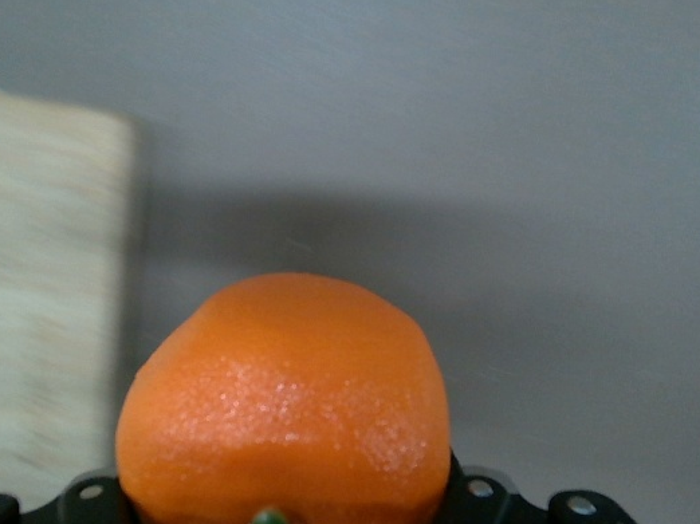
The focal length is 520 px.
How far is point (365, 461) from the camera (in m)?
0.096
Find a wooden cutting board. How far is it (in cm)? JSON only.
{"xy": [16, 184], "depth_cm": 19.6}
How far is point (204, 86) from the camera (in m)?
0.204
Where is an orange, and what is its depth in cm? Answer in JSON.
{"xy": [294, 401], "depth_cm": 9.8}
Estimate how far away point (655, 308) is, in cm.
23.5
